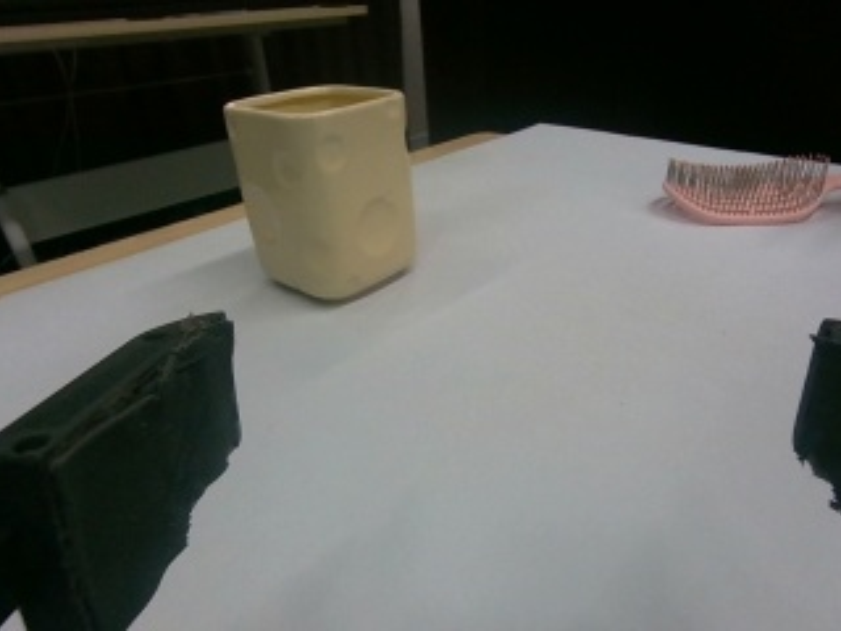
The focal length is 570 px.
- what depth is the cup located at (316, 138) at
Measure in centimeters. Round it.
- 29 cm.
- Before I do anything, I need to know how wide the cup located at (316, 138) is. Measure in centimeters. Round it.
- 10 cm.
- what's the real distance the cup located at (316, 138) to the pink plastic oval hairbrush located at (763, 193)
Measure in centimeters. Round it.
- 34 cm.
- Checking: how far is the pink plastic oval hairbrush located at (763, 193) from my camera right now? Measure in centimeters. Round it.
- 43 cm.
